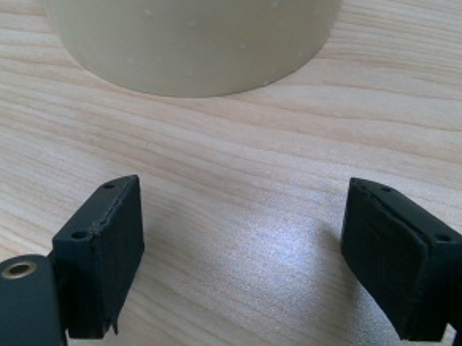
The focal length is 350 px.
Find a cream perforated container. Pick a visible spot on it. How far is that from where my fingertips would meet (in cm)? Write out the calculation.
Where the fingertips would meet: at (242, 210), depth ≈ 11.2 cm
Cream perforated container: at (180, 48), depth ≈ 11.6 cm
Ahead = object depth - fingertip depth = 11.6 - 11.2 = 0.4 cm
Right of the fingertips ≈ -2.1 cm
Down from the fingertips ≈ -5.4 cm
Distance = sqrt(ahead^2 + right^2 + down^2) = sqrt(0.4^2 + (-2.1)^2 + (-5.4)^2) = 5.8 cm
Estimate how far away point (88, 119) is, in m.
0.130
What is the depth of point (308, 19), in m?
0.124
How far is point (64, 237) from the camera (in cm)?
6.4
